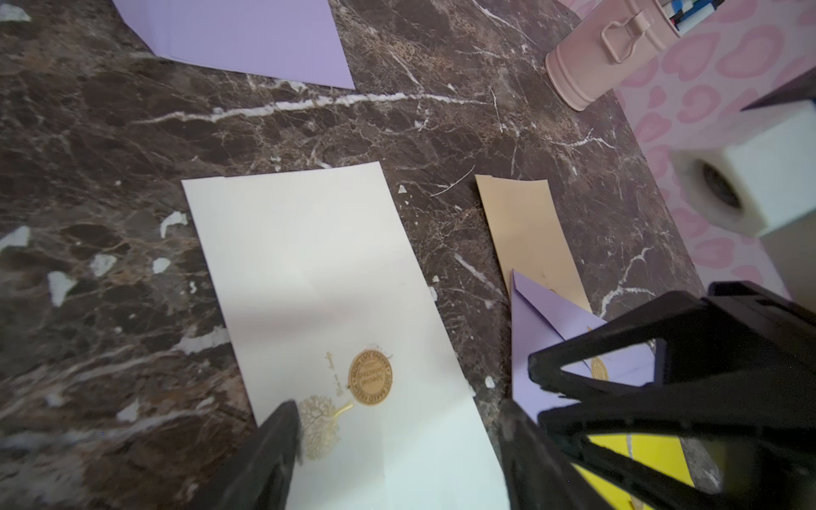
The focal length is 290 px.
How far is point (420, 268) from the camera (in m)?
0.186
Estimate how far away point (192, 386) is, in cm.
11.2
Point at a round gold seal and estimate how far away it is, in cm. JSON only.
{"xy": [369, 372], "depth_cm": 14.8}
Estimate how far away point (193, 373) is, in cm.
11.3
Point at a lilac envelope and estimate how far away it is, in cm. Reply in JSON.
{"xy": [548, 319], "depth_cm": 22.5}
